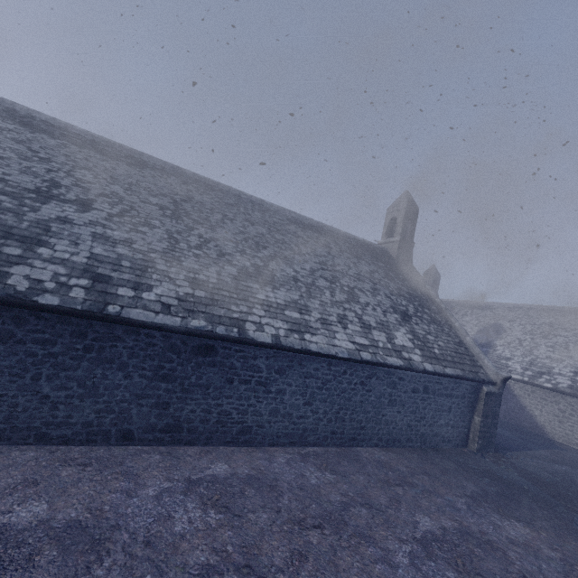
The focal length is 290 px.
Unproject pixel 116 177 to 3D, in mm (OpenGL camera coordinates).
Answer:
(-6209, 4025, -10430)

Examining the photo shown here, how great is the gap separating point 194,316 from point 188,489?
12.1 ft

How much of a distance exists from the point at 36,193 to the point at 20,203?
2.29 feet

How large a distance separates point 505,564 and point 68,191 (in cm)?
1387

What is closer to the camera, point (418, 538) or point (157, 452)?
point (418, 538)

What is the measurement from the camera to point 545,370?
18625 millimetres

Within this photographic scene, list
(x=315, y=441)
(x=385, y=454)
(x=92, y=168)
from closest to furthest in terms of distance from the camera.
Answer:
(x=315, y=441)
(x=385, y=454)
(x=92, y=168)

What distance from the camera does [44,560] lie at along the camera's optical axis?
3.74m

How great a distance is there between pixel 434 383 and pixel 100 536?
10.8 meters

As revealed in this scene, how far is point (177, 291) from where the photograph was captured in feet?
25.4

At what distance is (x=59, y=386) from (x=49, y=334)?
1.11 metres

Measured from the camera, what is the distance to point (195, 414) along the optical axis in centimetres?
731

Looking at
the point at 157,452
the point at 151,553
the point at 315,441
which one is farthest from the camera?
the point at 315,441

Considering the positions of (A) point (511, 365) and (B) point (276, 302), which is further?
(A) point (511, 365)

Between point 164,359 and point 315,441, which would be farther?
point 315,441

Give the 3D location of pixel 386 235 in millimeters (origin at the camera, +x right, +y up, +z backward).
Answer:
(6325, 3501, -18828)

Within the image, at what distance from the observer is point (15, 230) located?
674cm

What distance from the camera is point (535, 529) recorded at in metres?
7.04

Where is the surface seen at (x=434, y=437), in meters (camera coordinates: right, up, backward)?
(5.61, -5.71, -11.11)

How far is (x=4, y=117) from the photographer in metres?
10.1

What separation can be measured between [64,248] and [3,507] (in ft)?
16.9

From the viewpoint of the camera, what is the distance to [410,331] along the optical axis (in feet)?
39.6

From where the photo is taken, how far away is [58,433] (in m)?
6.12
